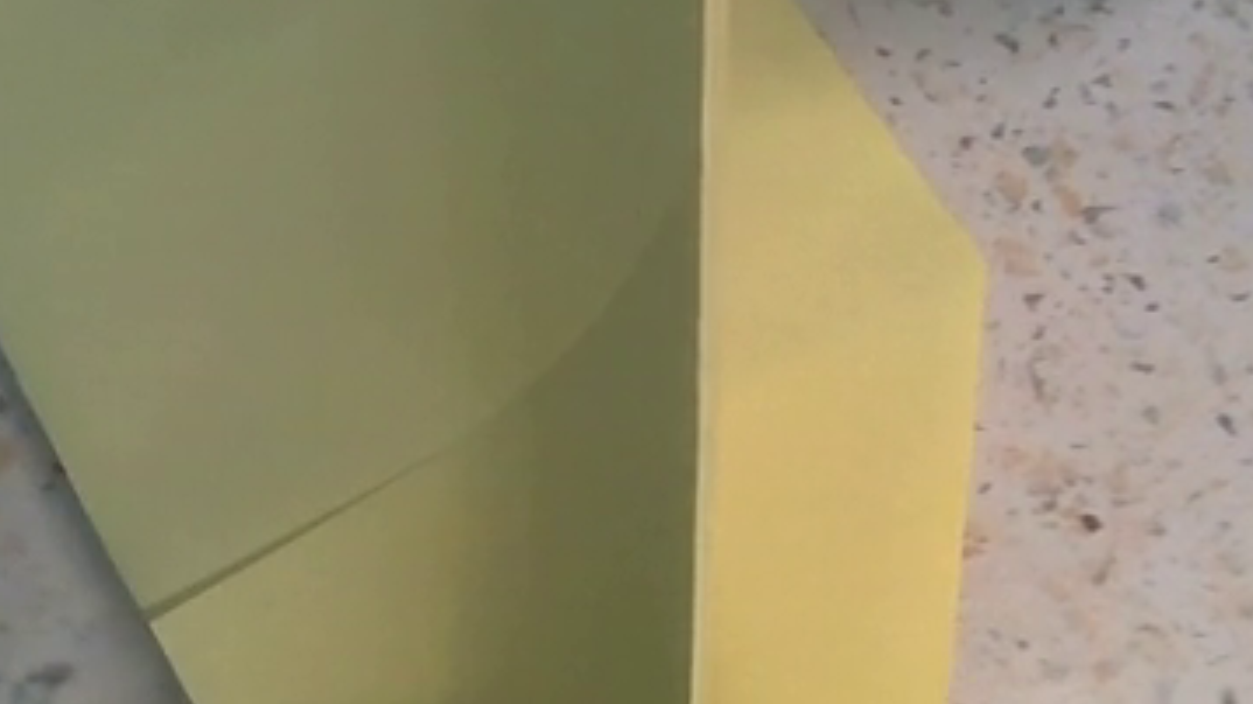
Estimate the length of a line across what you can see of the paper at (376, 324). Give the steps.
Real size ~ 9.3 cm
Edge pixels: (72, 479), (849, 84)
Size in the image = sqrt((849 - 72)**2 + (479 - 84)**2) = 872 px
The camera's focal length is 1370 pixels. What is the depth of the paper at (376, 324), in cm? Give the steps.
Distance from the camera = focal length * real size / size in the image = 1370 * 9.3 / 872 = 14.6 cm
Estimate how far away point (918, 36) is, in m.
0.163
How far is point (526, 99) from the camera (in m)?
0.149
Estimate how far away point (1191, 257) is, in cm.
15.9
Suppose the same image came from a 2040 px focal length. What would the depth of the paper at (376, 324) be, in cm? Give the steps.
Distance from the camera = focal length * real size / size in the image = 2040 * 9.3 / 872 = 21.8 cm
